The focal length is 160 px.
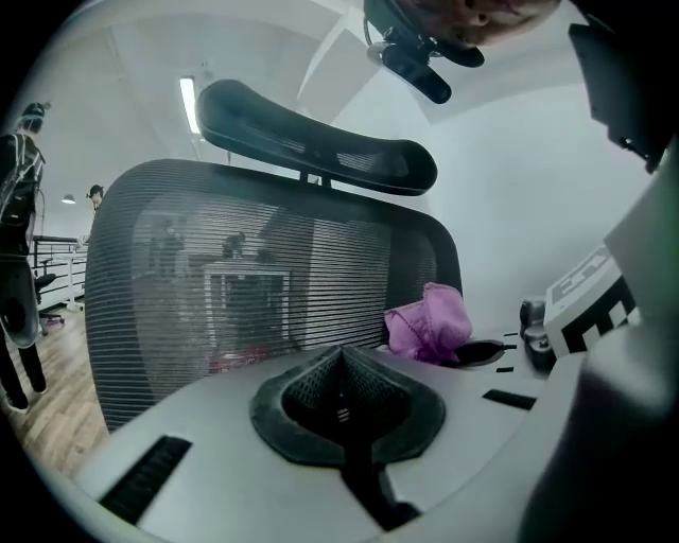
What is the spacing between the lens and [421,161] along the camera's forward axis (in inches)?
9.17

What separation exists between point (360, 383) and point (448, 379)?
0.048 meters

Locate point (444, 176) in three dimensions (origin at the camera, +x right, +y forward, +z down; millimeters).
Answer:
(288, 366, -266)

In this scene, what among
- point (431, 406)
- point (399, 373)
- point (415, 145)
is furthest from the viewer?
point (415, 145)

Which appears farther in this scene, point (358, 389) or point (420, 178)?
point (420, 178)

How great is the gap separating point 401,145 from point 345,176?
0.147 m

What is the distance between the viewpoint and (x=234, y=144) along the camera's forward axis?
12.6 cm

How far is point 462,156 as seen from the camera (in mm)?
319

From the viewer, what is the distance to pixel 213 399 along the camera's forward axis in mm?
42

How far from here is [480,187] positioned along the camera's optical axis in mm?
297

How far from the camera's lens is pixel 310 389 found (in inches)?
2.88

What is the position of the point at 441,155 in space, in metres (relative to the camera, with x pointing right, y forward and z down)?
(0.294, 0.363, -0.341)

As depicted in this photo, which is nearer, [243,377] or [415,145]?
[243,377]

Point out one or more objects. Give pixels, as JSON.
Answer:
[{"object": "mesh", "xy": [213, 298]}, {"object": "cloth", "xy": [430, 323]}]

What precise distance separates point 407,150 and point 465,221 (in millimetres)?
233

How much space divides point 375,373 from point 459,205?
1.479 feet

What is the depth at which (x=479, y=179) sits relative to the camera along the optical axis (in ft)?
0.974

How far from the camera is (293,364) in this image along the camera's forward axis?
78 mm
